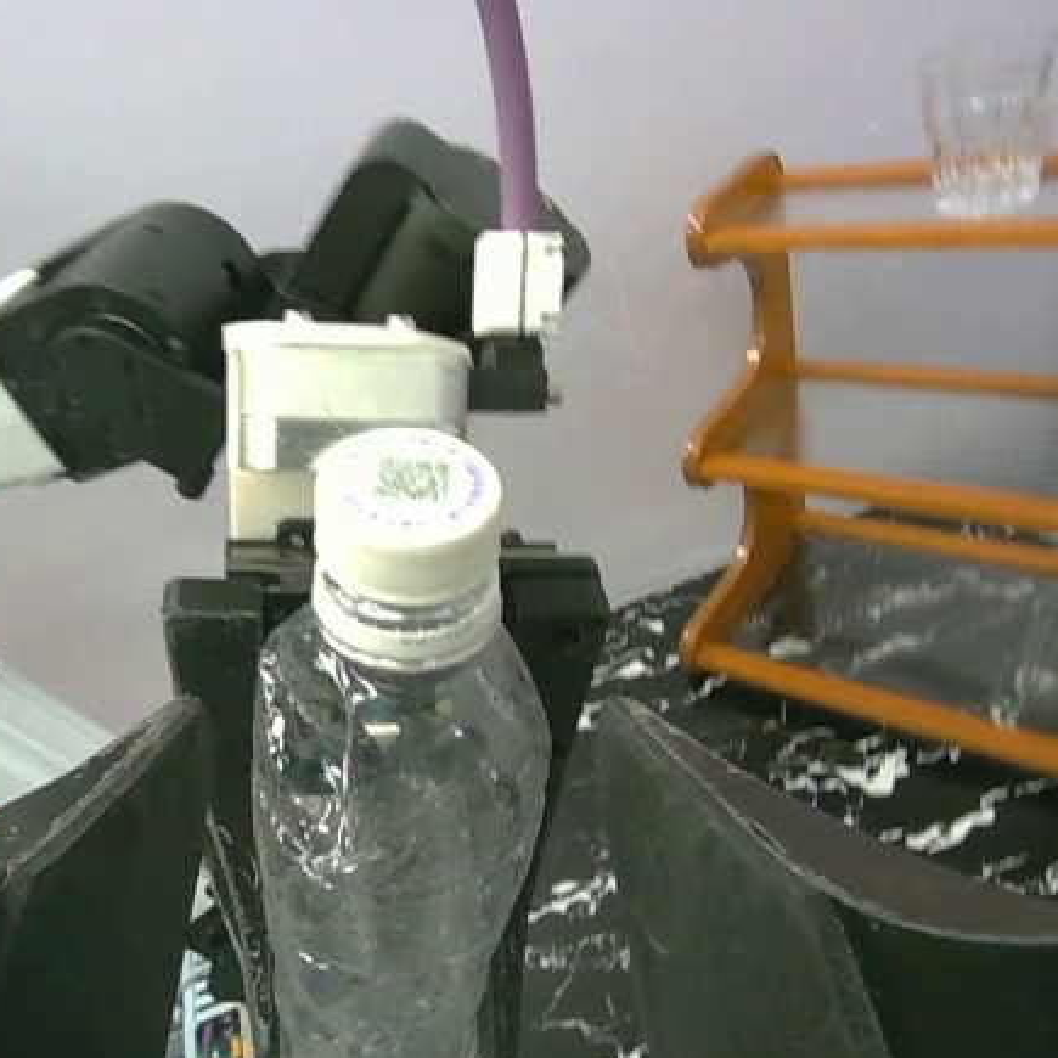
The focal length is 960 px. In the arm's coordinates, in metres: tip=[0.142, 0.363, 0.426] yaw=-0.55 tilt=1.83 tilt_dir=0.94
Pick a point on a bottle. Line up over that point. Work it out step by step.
Bottle: at (400, 779)
Spot straight below the gripper: (421, 779)
Offset right in the image ≈ -0.003 m
Offset up in the image ≈ 0.001 m
Image right, in the arm's axes = (cos(yaw), sin(yaw)) = (cos(-0.55), sin(-0.55)) = (0.853, -0.523)
Image up, in the arm's axes = (-sin(yaw), cos(yaw)) = (0.523, 0.853)
Move = offset right × image right + offset up × image up = -0.003 × (0.853, -0.523) + 0.001 × (0.523, 0.853) = (-0.002, 0.002) m
New position = tip + move = (0.142, 0.363) + (-0.002, 0.002) = (0.140, 0.365) m
Length of the move = √((-0.002)² + 0.002²) = 0.003 m
Lined up before the move (within 0.02 m)? 0.003 < 0.02, so yes
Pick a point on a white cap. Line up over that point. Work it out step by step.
White cap: at (409, 499)
Spot straight below the gripper: (421, 779)
Offset right in the image ≈ 0.012 m
Offset up in the image ≈ 0.013 m
Image right, in the arm's axes = (cos(yaw), sin(yaw)) = (cos(-0.55), sin(-0.55)) = (0.853, -0.523)
Image up, in the arm's axes = (-sin(yaw), cos(yaw)) = (0.523, 0.853)
Move = offset right × image right + offset up × image up = 0.012 × (0.853, -0.523) + 0.013 × (0.523, 0.853) = (0.017, 0.005) m
New position = tip + move = (0.142, 0.363) + (0.017, 0.005) = (0.159, 0.368) m
Length of the move = √(0.017² + 0.005²) = 0.018 m
Lined up before the move (within 0.02 m)? 0.018 < 0.02, so yes
